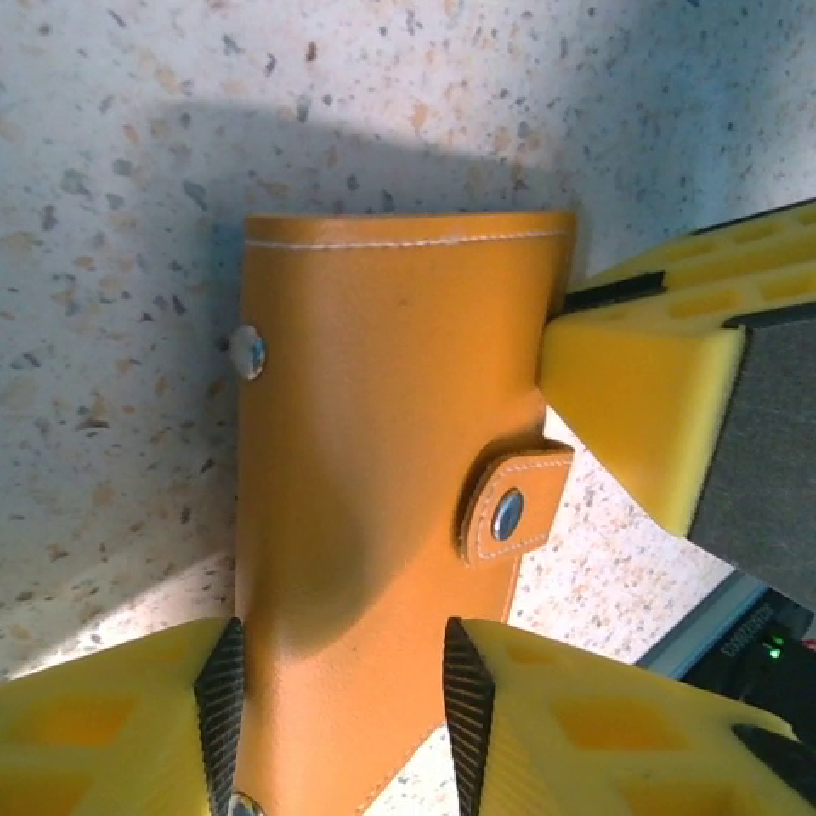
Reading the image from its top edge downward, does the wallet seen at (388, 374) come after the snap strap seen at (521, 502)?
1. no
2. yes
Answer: 1. no
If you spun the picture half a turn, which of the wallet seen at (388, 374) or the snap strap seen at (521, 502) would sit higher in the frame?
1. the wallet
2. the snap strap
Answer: 2. the snap strap
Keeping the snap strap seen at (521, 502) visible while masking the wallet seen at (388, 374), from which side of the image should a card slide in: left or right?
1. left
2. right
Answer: 1. left
